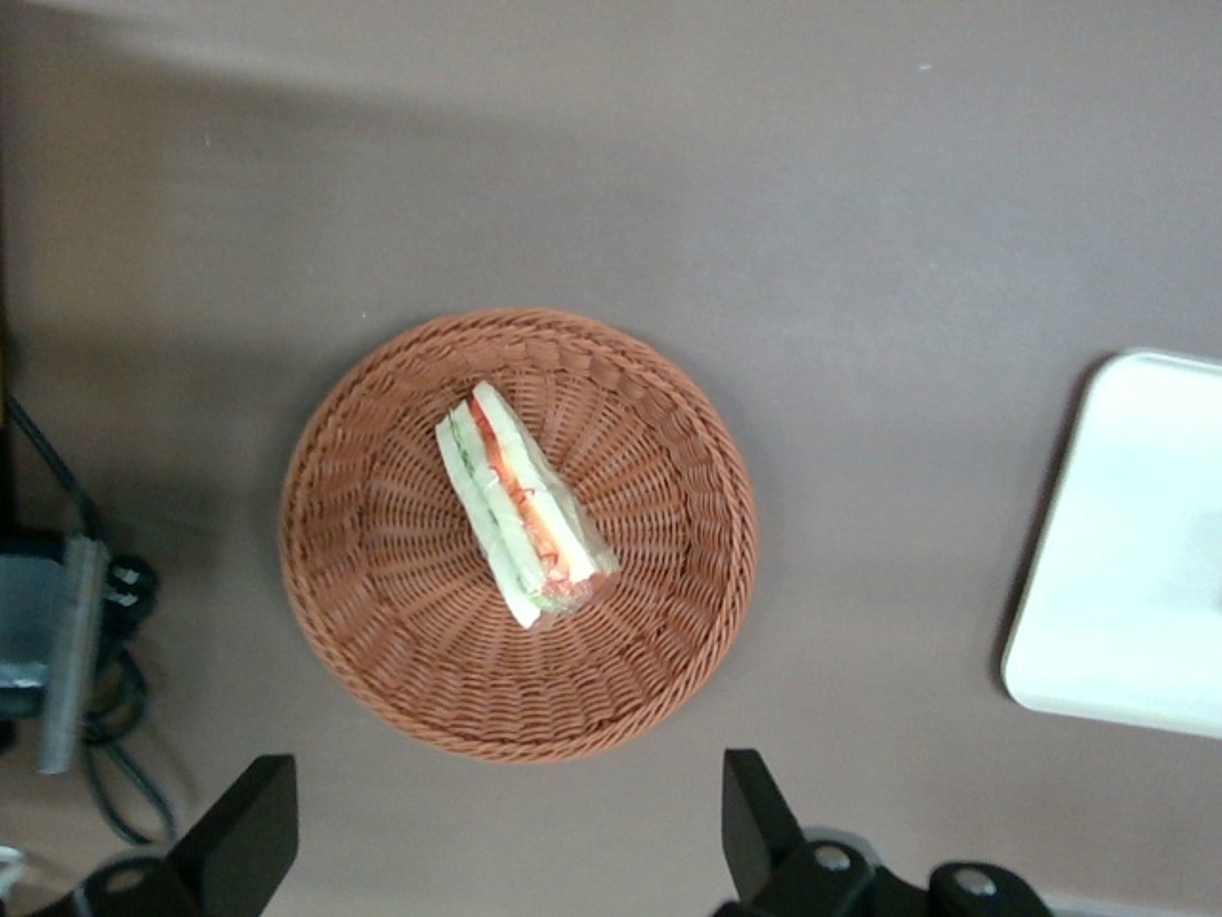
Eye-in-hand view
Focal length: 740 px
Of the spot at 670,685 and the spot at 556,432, the spot at 670,685 is higher.
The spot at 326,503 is 1.5 in above the work surface.
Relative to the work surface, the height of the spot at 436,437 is 0.6 in.
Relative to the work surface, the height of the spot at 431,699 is 1.3 in.
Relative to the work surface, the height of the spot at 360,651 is 1.5 in.
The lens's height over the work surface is 19.3 in.
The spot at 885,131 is 0.0 in above the work surface.
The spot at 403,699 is 1.6 in above the work surface.
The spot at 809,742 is 0.0 in above the work surface.
